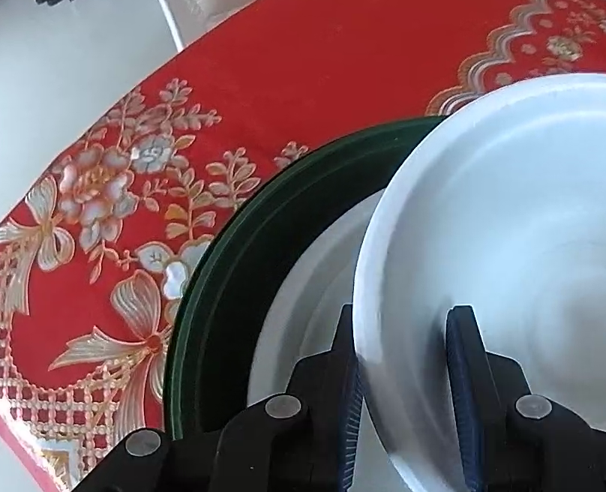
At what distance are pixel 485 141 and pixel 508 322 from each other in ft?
0.177

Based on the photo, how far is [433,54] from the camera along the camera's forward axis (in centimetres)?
26.9

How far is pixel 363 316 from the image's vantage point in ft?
0.324

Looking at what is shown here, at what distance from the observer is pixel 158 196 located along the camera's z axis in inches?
9.13

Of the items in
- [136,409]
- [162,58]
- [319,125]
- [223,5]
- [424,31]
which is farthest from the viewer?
[162,58]

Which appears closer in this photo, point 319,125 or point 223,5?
point 319,125

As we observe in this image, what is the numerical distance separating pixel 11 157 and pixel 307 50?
4.847ft

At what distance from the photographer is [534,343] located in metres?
0.123

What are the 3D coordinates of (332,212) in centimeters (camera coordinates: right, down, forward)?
(0.8, -0.9, 12.8)

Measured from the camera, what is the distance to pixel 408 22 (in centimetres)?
28.8

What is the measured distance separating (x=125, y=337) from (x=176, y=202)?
0.238 feet

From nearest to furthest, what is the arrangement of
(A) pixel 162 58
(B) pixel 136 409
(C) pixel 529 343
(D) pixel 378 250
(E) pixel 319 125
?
(D) pixel 378 250 < (C) pixel 529 343 < (B) pixel 136 409 < (E) pixel 319 125 < (A) pixel 162 58

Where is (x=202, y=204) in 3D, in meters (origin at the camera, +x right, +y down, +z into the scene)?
(-0.050, -0.020, 0.226)

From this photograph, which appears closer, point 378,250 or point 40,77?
point 378,250

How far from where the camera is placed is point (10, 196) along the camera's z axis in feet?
4.106

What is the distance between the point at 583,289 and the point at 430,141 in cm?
6.9

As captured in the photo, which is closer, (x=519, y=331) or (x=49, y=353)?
(x=519, y=331)

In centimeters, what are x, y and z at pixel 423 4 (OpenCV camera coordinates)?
(8.2, -17.7, 29.9)

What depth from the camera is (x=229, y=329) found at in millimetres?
111

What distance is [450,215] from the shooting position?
115 millimetres

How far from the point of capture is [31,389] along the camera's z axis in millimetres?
186

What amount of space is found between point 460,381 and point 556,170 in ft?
0.239

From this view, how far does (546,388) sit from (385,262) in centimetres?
6.7
